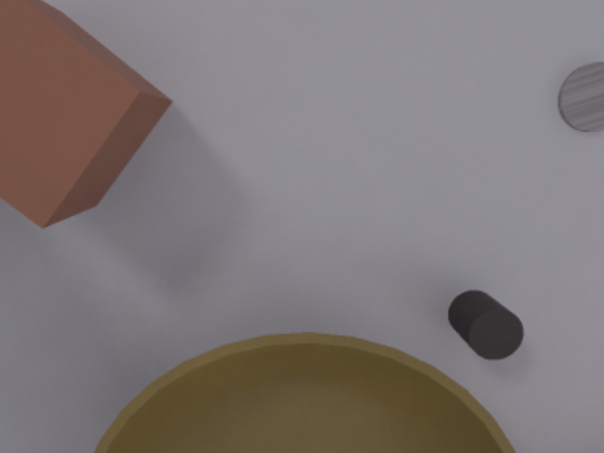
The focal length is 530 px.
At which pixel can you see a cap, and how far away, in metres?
(485,325), 0.156 metres

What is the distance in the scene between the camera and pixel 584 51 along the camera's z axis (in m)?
0.16

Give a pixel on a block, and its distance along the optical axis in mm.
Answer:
(32, 105), 118 mm

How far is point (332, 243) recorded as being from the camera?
0.555 feet

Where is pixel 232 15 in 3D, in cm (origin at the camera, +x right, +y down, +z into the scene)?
(-2.0, -6.1, 15.6)

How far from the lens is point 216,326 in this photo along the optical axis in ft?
0.56

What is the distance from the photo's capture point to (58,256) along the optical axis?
0.541 feet

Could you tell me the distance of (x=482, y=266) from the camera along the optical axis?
173 millimetres

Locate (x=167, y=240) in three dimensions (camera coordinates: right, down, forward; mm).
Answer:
(-43, 5, 166)

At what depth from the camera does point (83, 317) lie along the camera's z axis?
0.554 feet

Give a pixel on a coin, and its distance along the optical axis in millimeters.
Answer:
[593, 97], 164 millimeters

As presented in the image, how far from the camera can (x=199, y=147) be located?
0.531ft

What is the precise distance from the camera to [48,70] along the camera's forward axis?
0.12 meters
